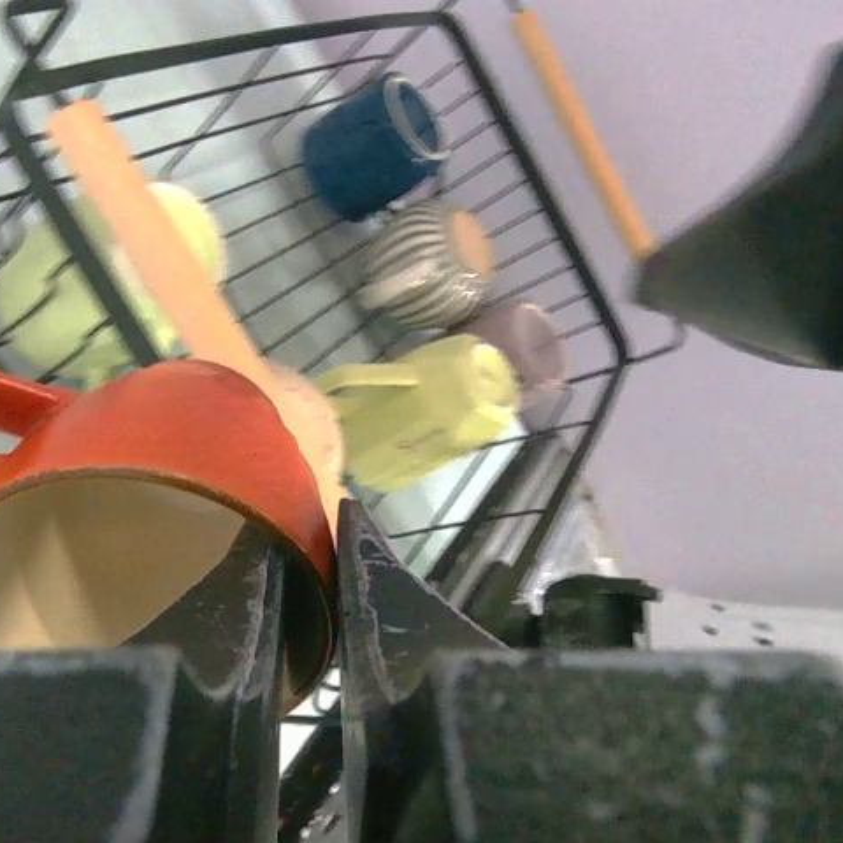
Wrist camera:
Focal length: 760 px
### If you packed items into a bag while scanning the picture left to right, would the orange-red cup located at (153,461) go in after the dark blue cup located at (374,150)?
no

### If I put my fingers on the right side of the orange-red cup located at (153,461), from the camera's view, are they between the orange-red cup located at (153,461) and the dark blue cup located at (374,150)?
yes

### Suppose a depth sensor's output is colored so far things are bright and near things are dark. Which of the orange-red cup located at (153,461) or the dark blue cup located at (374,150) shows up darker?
the orange-red cup

